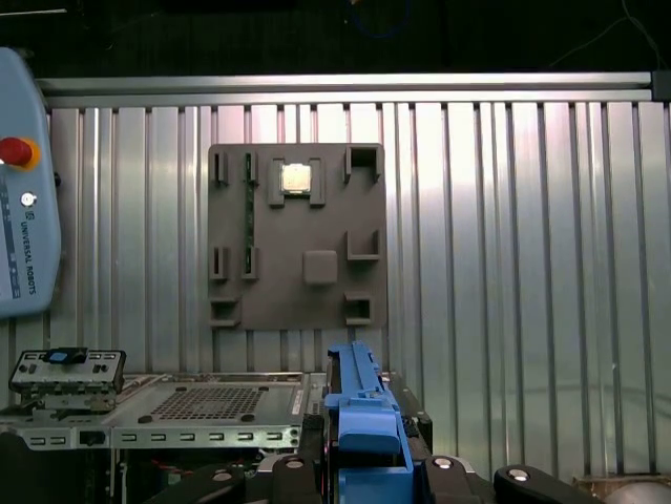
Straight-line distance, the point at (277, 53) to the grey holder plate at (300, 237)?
104.8 cm.
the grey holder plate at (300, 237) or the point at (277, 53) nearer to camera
The grey holder plate at (300, 237).
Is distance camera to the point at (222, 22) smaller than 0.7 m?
Nope.
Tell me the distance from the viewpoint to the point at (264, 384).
42.5 cm.
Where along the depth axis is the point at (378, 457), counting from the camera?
11.9 cm.
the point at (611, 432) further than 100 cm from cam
Nope.
